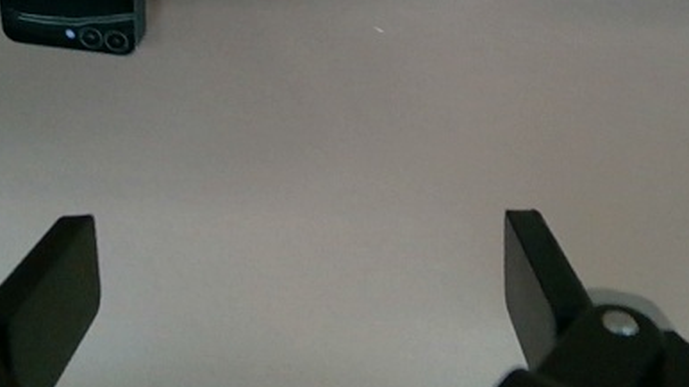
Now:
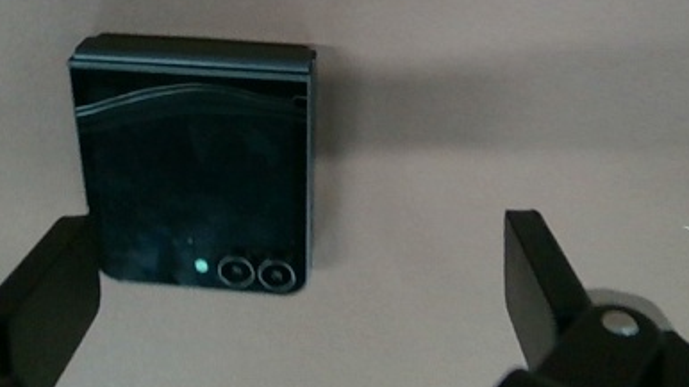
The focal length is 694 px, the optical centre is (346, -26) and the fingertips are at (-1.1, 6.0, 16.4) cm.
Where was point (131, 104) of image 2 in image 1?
out of view
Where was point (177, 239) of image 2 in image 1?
[54, 15]
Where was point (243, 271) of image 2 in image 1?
[95, 37]
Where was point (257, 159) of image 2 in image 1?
out of view
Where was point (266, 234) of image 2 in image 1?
[109, 12]
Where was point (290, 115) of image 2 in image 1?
out of view
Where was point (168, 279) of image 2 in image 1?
[49, 41]
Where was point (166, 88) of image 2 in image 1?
out of view
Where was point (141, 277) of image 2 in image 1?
[32, 40]
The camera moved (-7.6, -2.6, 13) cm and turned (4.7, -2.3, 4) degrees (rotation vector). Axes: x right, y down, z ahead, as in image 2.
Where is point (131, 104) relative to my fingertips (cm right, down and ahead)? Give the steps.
In image 1: out of view, so can't triangulate
Depth ≈ 20.1 cm
Right of the camera = (x − centre x) × depth / focal length = (131 − 346) × 20.1 / 694 = -6.2 cm
Down from the camera = (y − centre y) × depth / focal length = (104 − (-26)) × 20.1 / 694 = 3.8 cm
From the fingertips = (right, down, depth) − fingertips = (-6.2, 3.8, 20.1) − (-1.1, 6.0, 16.4) = (-5.1, -2.2, 3.7) cm
Between the fingers? no
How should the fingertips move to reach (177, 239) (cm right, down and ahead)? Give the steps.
In image 1: (54, 15)
Lens distortion: small
Without the rotation = (54, 15) rotated by (-4.7, 2.3, -4) degrees = (89, 91)
Shift in y = 91 − 239 = -148 px
Pixels from centre = 91 − (-26) = 117 px
Depth = (focal length × move down − pixels from centre × move ahead) / shift = (694 × (-2.6) − 117 × 13) / (-148) = (-1804.4 − 1521) / (-148) = -3325.4 / (-148) = 22.5 cm
Right of the camera ≈ -5.5 cm
Down from the camera ≈ 8.7 cm
From the fingertips = (right, down, depth) − fingertips = (-5.5, 8.7, 22.5) − (-1.1, 6.0, 16.4) = (-4.4, 2.7, 6.1) cm
Between the fingers? no
